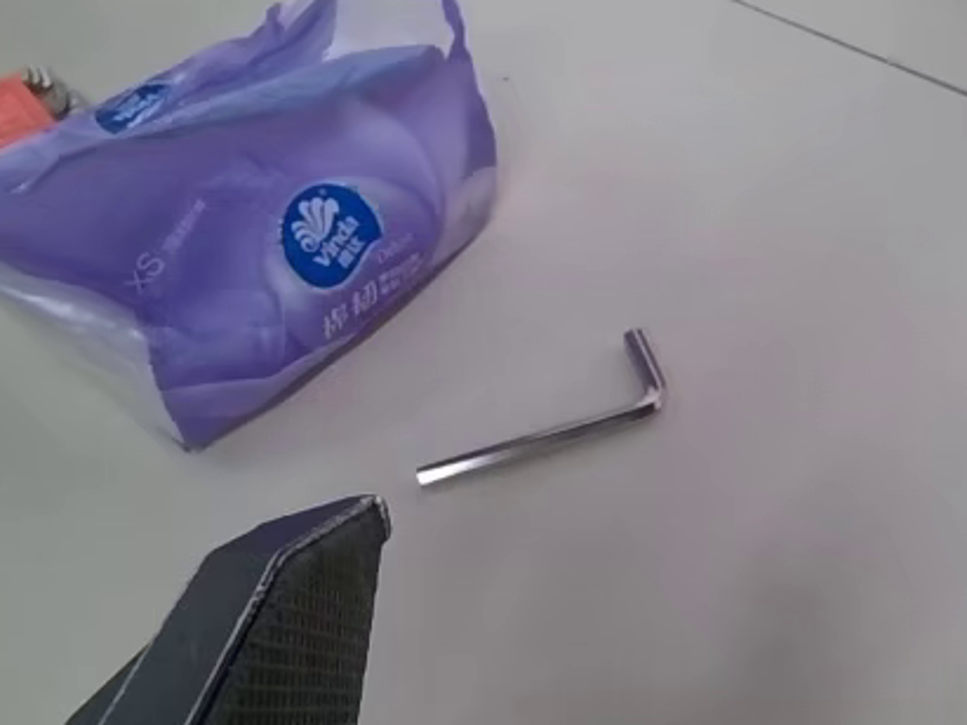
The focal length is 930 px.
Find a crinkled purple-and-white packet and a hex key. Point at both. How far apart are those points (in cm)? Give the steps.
Crinkled purple-and-white packet: pixel (222, 224), depth ~ 21.9 cm
Hex key: pixel (535, 443), depth ~ 22.7 cm
Gap in the image plane ~ 9.0 cm
Depth gap = 22.7 - 21.9 = 0.8 cm
Total distance = sqrt(gap in the image plane**2 + depth gap**2) = sqrt(9.0**2 + 0.8**2) = 9.0 cm
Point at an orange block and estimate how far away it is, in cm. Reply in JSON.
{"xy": [8, 111], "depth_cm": 29.5}
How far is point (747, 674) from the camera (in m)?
0.179
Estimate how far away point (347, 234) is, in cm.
23.2
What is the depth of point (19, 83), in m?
0.305
